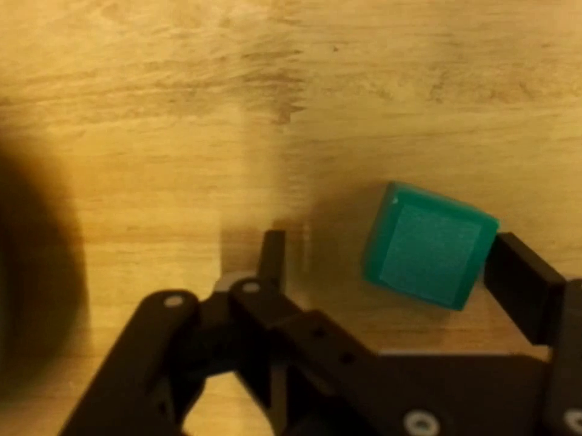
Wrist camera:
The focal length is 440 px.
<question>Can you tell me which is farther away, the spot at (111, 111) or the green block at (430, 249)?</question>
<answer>spot at (111, 111)</answer>
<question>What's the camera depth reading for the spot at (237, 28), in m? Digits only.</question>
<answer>0.152</answer>
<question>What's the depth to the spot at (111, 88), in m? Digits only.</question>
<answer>0.162</answer>
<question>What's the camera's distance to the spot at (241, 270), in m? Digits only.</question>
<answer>0.166</answer>
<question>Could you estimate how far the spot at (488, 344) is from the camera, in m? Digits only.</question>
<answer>0.158</answer>
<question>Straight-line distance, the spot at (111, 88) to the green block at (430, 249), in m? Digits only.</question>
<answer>0.124</answer>
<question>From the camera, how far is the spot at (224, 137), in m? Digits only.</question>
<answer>0.159</answer>
